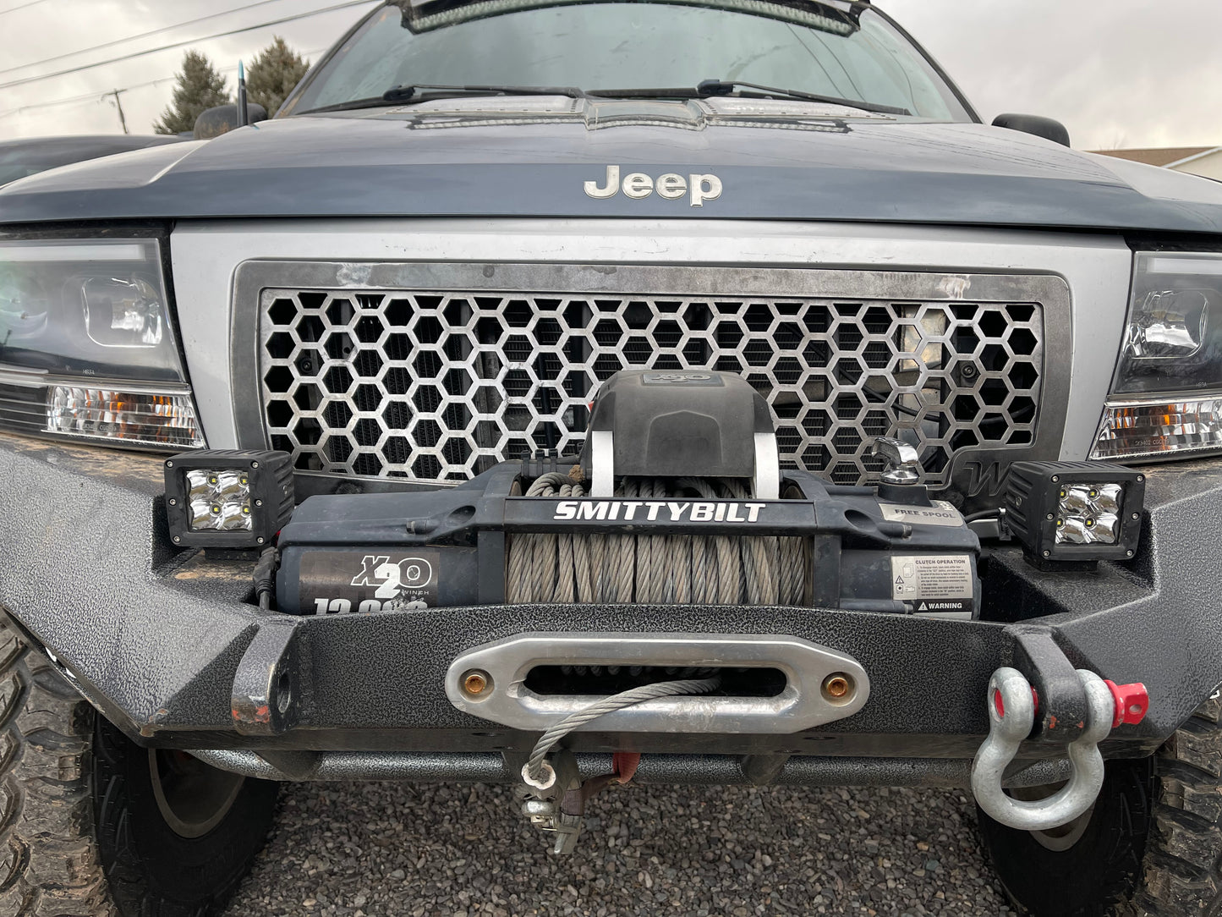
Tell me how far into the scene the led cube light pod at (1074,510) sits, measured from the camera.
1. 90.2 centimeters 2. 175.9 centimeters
1

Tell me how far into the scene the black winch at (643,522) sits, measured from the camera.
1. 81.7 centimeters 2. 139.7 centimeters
1

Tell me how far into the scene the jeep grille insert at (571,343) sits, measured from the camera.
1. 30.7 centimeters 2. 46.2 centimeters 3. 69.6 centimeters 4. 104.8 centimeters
4

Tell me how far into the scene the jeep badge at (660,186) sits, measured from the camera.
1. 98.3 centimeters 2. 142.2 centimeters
1

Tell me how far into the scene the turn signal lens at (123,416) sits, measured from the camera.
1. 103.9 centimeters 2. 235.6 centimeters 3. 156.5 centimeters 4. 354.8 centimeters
1

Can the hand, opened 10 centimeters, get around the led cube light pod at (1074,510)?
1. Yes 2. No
1

